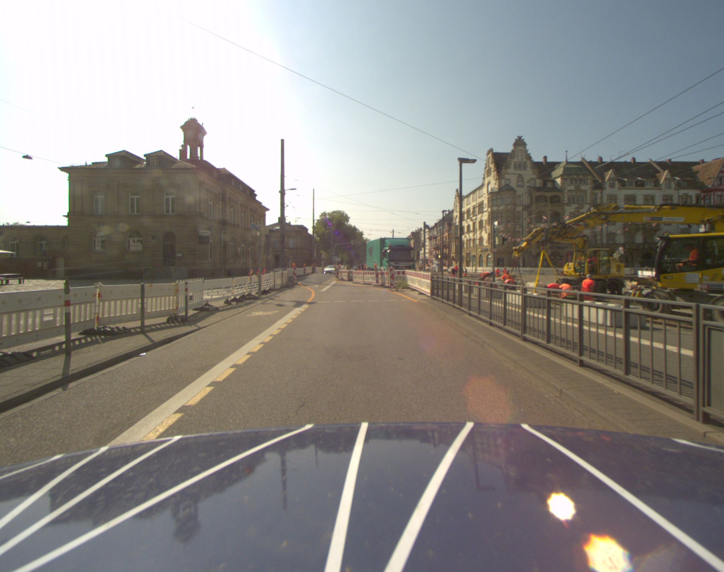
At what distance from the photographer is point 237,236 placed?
3696cm

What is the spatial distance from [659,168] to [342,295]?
256 ft

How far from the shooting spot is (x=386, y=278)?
20573 mm

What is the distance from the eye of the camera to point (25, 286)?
2277cm

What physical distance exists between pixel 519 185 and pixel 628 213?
5096cm

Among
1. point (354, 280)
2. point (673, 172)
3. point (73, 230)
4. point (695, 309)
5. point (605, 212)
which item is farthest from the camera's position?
point (673, 172)

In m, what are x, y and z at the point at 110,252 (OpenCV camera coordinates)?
(-23.72, -3.19, 29.39)

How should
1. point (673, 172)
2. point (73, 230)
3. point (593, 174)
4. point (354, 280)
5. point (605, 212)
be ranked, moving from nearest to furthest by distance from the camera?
point (605, 212)
point (354, 280)
point (73, 230)
point (593, 174)
point (673, 172)

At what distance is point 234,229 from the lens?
36.1m

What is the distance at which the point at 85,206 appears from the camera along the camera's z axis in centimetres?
2920

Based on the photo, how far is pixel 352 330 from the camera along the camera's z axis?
786 cm

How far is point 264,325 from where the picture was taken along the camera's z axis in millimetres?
8847

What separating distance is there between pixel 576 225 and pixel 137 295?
16.4 meters

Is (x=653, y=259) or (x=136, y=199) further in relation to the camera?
(x=136, y=199)

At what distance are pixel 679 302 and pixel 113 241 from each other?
1550 inches

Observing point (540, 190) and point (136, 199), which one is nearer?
point (136, 199)

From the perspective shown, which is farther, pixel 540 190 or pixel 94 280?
pixel 540 190

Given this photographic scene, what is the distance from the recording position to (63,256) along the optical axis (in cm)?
2980

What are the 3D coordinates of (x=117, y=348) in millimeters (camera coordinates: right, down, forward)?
(-4970, 1238, 6456)

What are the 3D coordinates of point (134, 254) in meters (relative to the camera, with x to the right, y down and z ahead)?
(-21.49, -3.08, 29.48)

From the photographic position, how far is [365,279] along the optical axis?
23485mm

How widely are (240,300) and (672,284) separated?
54.7 feet

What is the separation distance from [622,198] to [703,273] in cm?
6189
